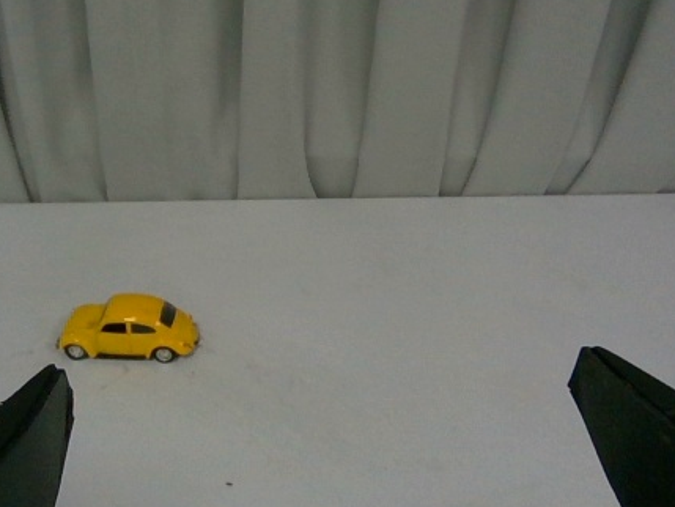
the toy located at 129,328 ahead of fingertips along the approach axis: 0.273 meters
the toy located at 129,328 left or right of hand: left
